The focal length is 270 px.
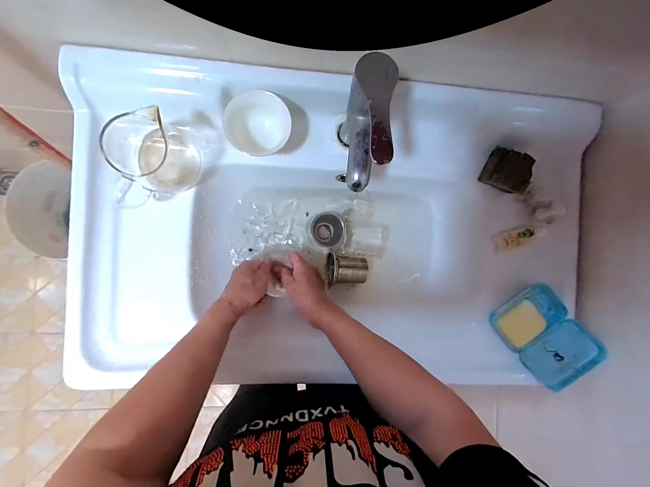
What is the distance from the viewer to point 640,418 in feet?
1.26

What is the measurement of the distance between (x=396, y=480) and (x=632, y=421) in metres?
0.44

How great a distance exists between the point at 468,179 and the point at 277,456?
493 millimetres

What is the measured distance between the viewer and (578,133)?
424mm

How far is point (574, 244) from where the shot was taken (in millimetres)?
468

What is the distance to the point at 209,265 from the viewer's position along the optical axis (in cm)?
47.4

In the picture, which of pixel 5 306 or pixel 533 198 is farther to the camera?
pixel 5 306

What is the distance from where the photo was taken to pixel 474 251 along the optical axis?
1.646 feet

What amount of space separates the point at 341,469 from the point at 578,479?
51.6 cm

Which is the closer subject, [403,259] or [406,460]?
[406,460]

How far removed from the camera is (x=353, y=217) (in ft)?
1.84

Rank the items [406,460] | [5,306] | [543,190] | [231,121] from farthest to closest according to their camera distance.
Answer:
[5,306] → [543,190] → [231,121] → [406,460]

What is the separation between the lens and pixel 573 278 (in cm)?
46.6

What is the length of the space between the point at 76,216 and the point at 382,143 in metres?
0.43

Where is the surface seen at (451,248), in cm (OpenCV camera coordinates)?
(24.3, 1.0, 52.7)

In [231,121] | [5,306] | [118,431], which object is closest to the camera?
[118,431]

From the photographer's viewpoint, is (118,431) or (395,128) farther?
(395,128)

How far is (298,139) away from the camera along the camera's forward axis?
17.57 inches

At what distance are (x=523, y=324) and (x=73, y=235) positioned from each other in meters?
0.71

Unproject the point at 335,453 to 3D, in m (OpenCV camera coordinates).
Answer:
(0.008, 0.169, 0.221)

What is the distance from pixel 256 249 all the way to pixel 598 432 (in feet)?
2.10

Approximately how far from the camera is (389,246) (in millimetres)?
577

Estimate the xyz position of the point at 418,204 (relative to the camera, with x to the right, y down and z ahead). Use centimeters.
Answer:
(18.8, -7.9, 55.1)
